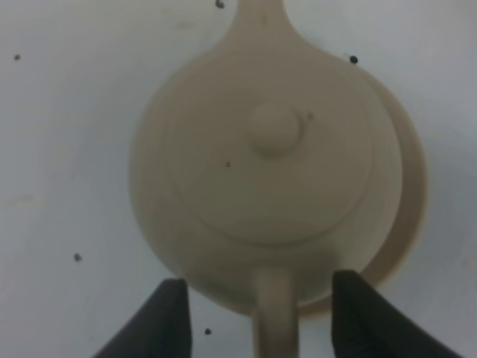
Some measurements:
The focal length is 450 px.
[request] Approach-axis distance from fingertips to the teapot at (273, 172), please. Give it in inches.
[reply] 2.0 inches.
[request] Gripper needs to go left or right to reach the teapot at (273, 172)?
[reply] Right.
